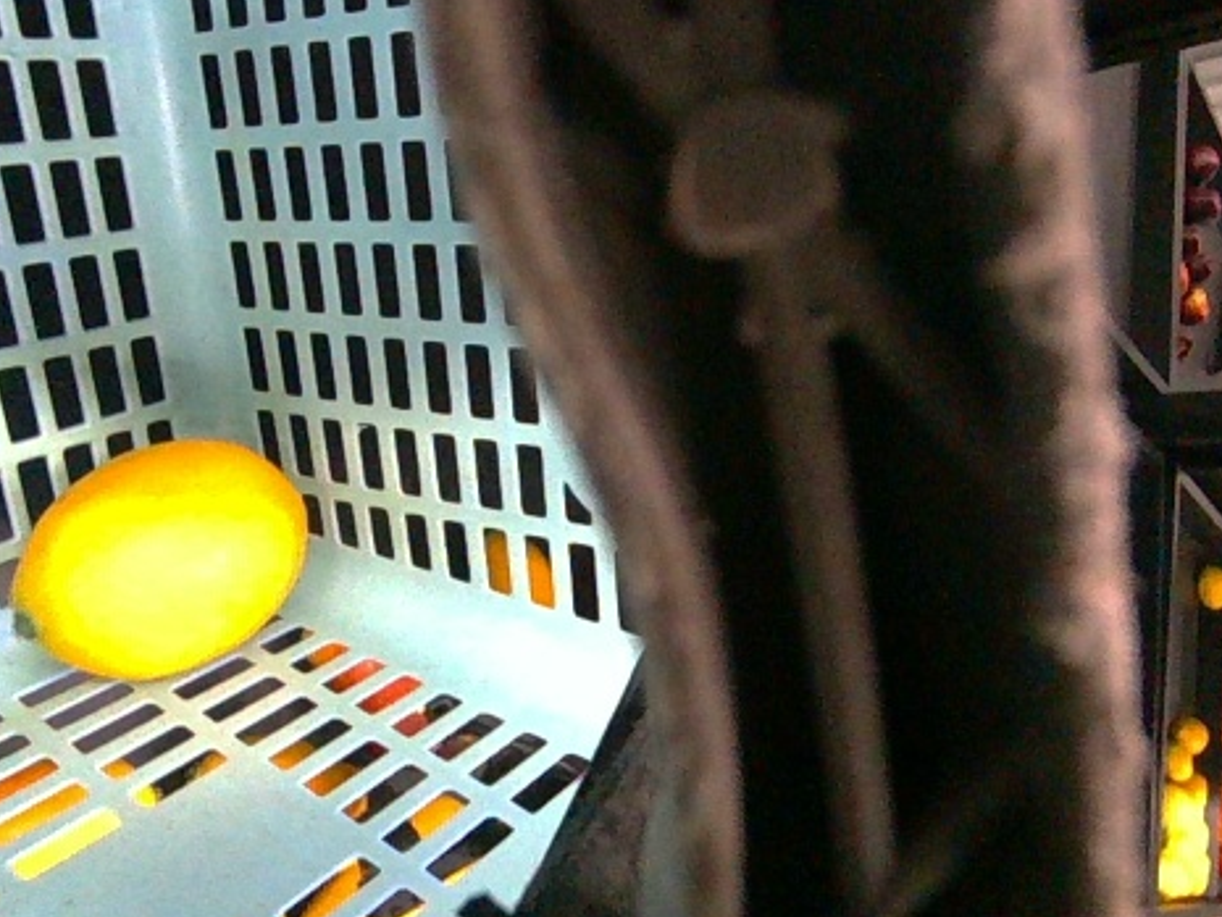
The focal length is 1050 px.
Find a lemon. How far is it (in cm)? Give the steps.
Location: (161, 555)
Edge pixels: (63, 660), (264, 459)
Size in pixels = √((264 − 63)² + (660 − 459)²) = 284 px
Actual size ≈ 7.9 cm
Distance from the camera = focal length × actual size / size in pixels = 1050 × 7.9 / 284 = 29.2 cm
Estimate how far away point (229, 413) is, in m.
0.345
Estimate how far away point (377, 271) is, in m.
0.291
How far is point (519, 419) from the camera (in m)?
0.285
